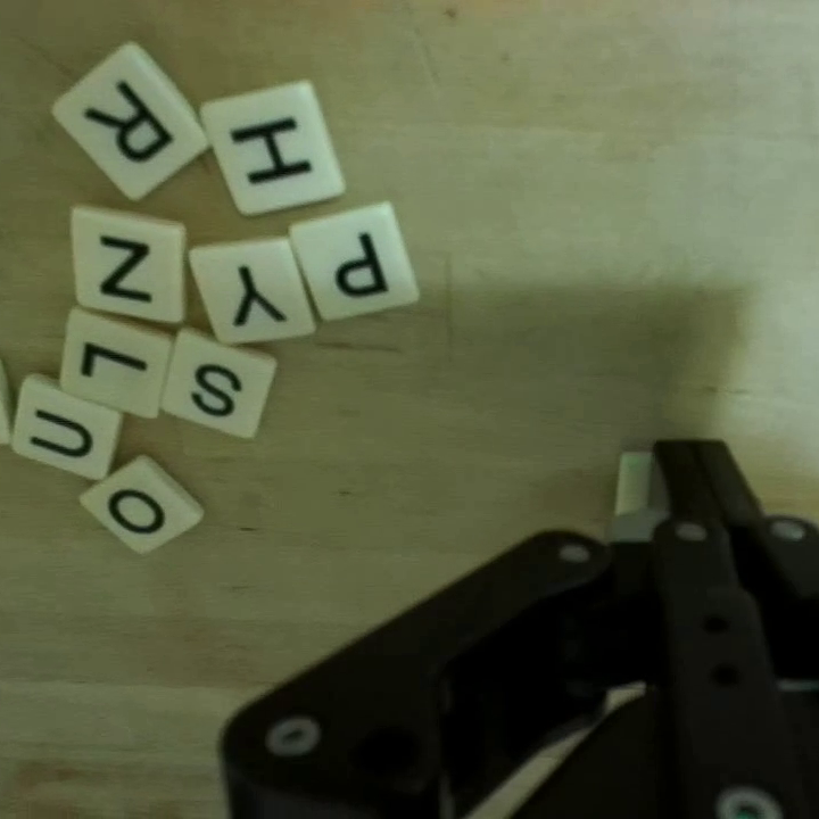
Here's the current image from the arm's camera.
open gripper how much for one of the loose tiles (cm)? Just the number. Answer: 1.9
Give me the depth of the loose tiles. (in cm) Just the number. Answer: 15.8
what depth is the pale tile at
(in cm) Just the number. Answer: 17.7
